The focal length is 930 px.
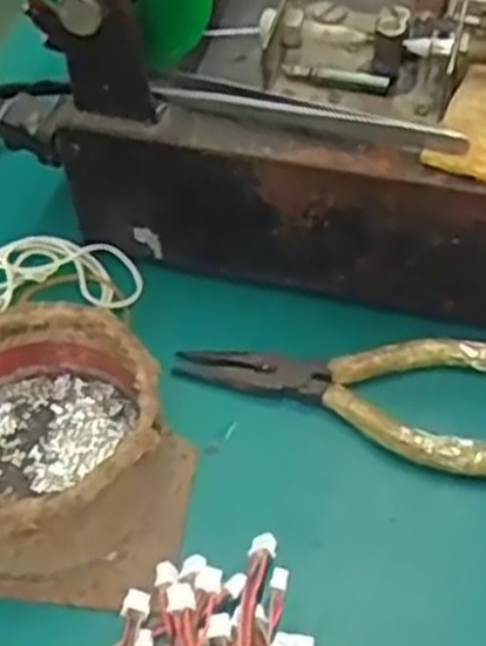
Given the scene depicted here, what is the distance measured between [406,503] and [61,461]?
0.119m

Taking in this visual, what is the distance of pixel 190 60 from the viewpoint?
0.347 metres

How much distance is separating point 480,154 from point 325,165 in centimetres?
5.1

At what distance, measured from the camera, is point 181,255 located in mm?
371

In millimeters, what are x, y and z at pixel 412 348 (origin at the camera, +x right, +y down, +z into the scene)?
(62, 10, 341)

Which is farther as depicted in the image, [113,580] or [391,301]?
[391,301]

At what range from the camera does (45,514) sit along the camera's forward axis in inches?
10.57

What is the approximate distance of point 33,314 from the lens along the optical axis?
1.044 feet

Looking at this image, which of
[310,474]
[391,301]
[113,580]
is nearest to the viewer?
[113,580]

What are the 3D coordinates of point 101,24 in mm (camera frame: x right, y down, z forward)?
(-46, -97, 305)

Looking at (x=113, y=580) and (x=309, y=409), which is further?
(x=309, y=409)

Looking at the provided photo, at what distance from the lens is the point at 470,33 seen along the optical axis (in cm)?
32.8

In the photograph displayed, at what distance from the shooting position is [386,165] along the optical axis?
31.6 centimetres

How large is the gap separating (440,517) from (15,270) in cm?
18.9

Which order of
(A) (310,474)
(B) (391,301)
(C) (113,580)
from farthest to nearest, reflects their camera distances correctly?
(B) (391,301), (A) (310,474), (C) (113,580)

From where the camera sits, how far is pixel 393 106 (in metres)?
0.335

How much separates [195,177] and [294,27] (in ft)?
0.212

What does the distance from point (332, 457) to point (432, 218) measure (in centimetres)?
9.0

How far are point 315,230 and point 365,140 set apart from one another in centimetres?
3.7

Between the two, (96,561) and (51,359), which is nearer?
(96,561)

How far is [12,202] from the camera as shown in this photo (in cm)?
40.8

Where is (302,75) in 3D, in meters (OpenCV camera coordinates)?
(0.021, -0.089, 0.340)

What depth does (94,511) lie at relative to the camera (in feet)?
0.910
